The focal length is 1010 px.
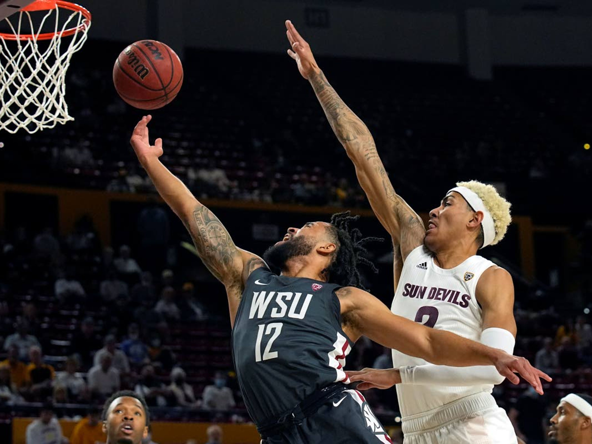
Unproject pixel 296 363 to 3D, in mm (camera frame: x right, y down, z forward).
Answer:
(1, 505, 3604)

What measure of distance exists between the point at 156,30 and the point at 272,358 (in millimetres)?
18806

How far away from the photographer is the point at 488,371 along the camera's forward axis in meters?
3.95

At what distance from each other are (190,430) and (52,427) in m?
1.53

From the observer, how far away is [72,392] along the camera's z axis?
10.5 metres

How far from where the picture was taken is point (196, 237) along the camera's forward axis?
13.8 ft

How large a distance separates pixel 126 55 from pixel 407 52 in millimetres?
19855

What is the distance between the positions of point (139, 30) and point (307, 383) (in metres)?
19.0

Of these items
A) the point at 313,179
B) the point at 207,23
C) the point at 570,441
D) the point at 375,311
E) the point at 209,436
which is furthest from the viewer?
the point at 207,23

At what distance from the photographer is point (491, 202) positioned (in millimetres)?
4616

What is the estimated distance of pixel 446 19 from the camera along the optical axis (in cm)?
2475

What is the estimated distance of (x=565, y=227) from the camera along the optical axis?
21.0 m

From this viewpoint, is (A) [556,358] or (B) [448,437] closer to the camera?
(B) [448,437]

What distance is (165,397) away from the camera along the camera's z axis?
10.9 metres

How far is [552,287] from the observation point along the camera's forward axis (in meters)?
20.1

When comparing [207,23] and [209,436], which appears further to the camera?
[207,23]

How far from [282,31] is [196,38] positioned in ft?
7.33

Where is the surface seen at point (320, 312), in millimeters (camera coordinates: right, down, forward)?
(90, 334, 3739)

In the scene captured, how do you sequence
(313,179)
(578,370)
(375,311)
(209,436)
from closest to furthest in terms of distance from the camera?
(375,311), (209,436), (578,370), (313,179)

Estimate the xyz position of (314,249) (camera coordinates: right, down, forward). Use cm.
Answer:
(8, 11, 405)

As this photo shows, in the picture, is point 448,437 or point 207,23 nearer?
point 448,437

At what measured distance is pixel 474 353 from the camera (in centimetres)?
358

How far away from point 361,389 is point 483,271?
798 millimetres
